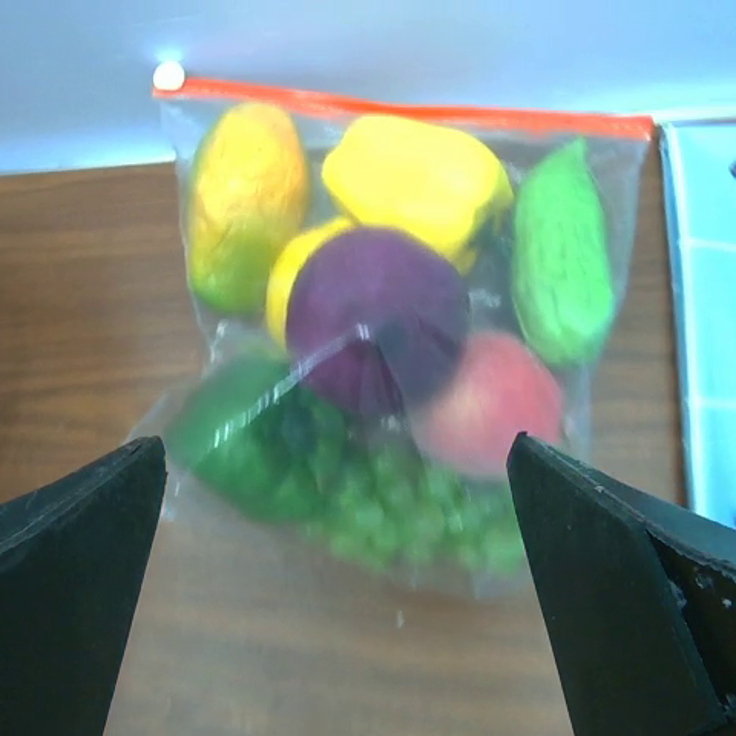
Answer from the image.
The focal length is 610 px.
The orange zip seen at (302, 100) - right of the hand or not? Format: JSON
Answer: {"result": false}
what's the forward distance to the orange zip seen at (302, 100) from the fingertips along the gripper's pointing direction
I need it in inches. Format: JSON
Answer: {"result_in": 9.4}
